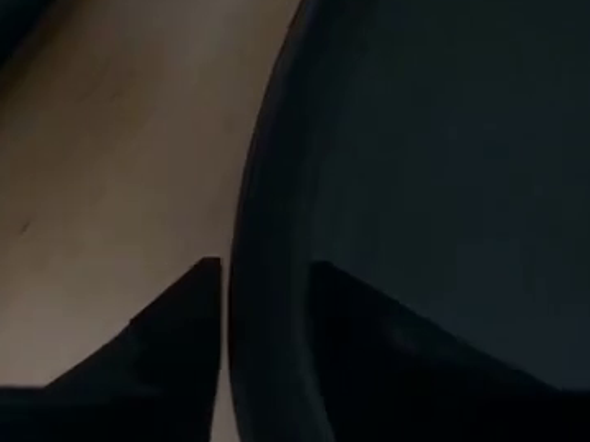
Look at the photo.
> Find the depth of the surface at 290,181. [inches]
4.3 inches or so.
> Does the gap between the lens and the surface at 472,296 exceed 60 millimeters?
yes
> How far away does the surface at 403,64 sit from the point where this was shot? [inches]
4.7 inches from the camera.
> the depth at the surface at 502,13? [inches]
4.9 inches from the camera.
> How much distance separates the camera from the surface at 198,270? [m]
Around 0.097 meters.
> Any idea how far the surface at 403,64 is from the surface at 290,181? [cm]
That's roughly 3.8 centimeters.
